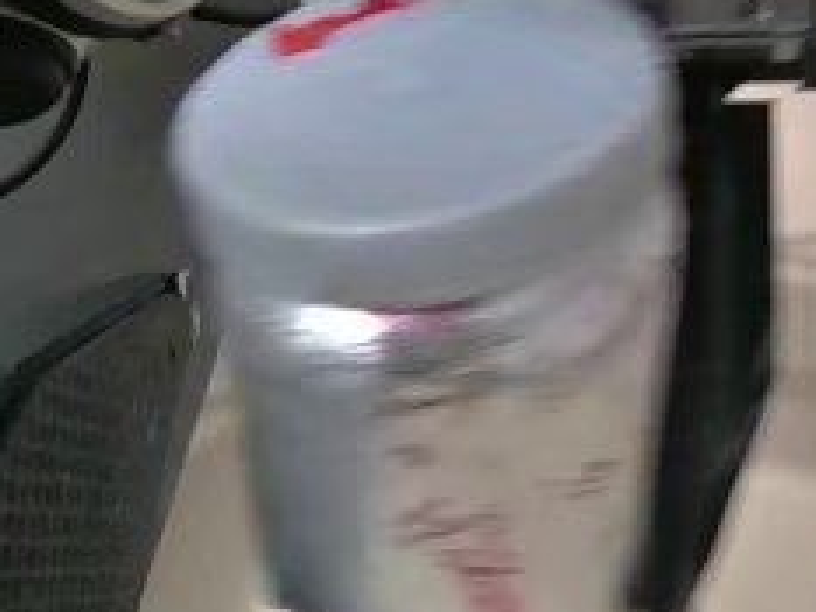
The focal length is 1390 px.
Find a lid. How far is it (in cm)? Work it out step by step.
Location: (422, 138)
Edges: (180, 189), (672, 91)
Size in pixels = √((672 − 180)² + (189 − 91)²) = 502 px
True size ≈ 4.3 cm
Distance = focal length × true size ÷ size in pixels = 1390 × 4.3 ÷ 502 = 11.9 cm
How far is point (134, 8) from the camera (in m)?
0.320
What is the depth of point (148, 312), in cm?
9.0
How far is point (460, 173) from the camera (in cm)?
11.2
